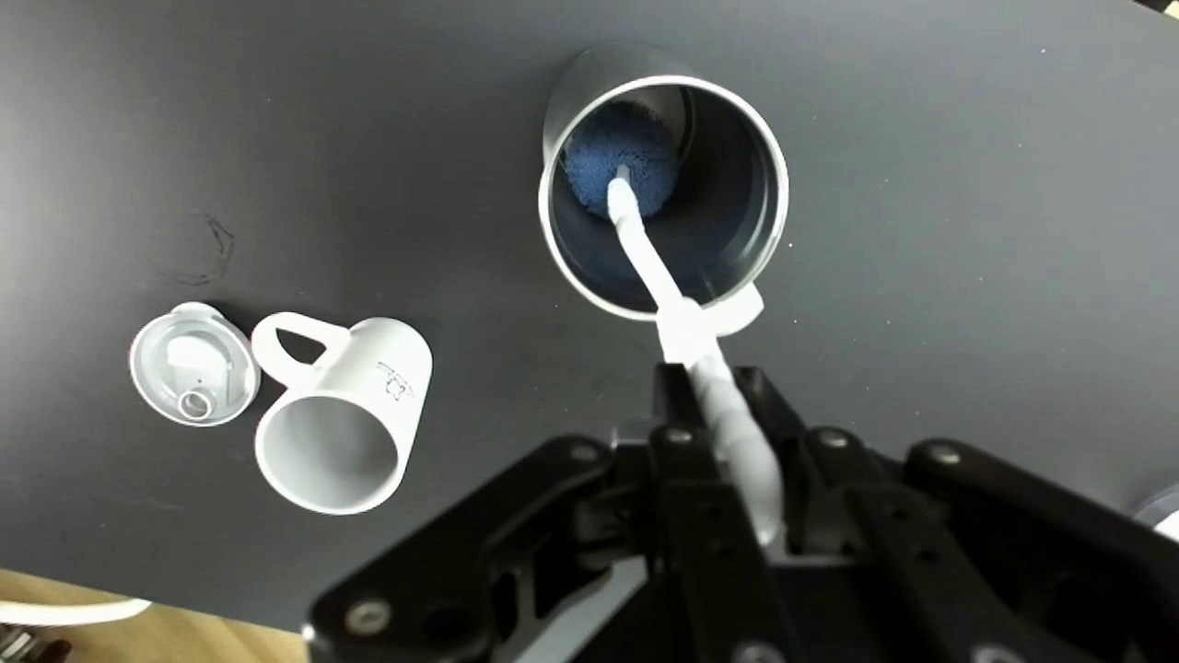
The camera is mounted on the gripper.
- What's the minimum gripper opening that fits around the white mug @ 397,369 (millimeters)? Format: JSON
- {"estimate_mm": 86}
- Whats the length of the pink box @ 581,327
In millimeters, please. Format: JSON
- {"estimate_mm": null}
